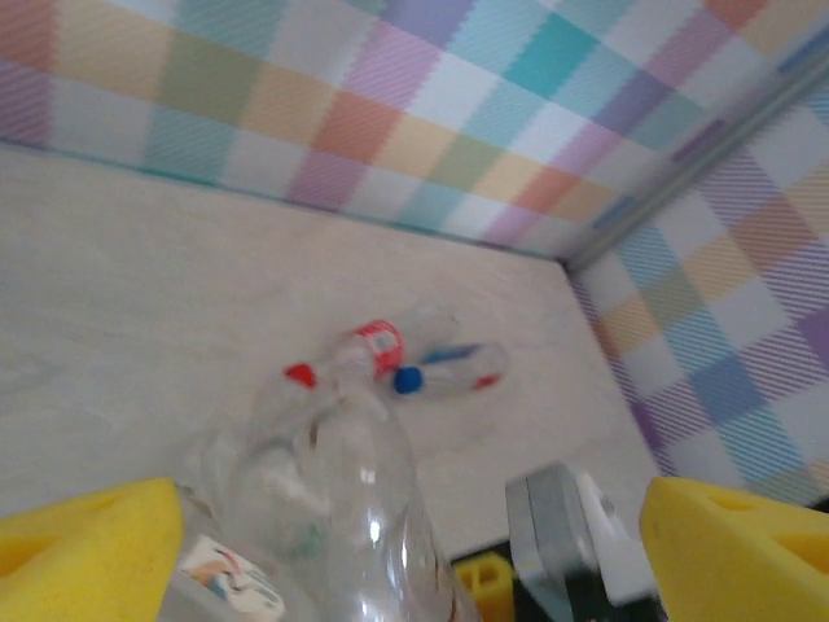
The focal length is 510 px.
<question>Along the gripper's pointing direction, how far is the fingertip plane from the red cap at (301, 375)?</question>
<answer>34.0 cm.</answer>
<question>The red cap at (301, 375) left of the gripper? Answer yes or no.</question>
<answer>Yes.</answer>
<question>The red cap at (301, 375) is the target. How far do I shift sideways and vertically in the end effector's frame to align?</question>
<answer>Left 10.0 cm, down 19.3 cm.</answer>
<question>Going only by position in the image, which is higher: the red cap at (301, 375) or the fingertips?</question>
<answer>The red cap at (301, 375).</answer>
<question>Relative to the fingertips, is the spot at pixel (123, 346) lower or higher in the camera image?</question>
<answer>Higher.</answer>
